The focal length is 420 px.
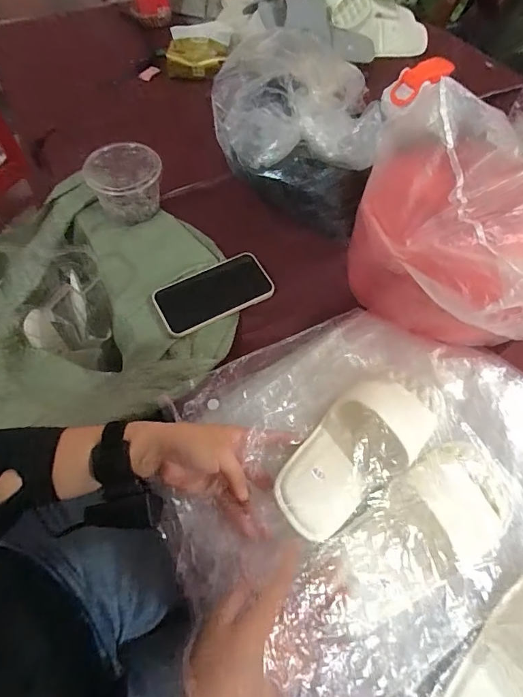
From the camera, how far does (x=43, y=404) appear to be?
555 mm

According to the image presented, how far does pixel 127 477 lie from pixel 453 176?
481mm

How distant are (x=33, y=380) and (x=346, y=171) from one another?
52.9 centimetres

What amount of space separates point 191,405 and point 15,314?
349 mm

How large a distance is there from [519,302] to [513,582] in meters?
0.267

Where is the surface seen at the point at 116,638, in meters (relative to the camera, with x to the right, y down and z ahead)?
(-0.158, 0.313, 0.476)

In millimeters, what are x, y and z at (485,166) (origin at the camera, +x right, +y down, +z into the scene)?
(266, -217, 488)

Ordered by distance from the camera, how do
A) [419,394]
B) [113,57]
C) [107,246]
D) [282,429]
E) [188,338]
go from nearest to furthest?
[282,429] < [419,394] < [188,338] < [107,246] < [113,57]

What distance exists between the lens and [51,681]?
37.3 centimetres

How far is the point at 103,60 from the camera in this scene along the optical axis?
0.952 metres

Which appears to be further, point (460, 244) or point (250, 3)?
point (250, 3)

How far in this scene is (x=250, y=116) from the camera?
56.1 centimetres

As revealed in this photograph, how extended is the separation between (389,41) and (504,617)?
1.029 metres

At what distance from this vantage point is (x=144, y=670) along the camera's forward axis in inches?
18.52

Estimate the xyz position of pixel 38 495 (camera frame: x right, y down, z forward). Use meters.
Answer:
(-0.217, 0.142, 0.412)

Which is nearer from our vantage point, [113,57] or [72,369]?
[72,369]

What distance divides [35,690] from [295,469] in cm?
28.1

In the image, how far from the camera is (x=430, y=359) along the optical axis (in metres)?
0.531

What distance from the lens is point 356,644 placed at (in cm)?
35.0

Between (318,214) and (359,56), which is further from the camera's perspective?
(359,56)

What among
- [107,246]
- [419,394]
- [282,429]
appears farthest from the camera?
[107,246]

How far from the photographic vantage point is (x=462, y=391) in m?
0.516

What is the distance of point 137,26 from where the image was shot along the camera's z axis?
88.8 cm
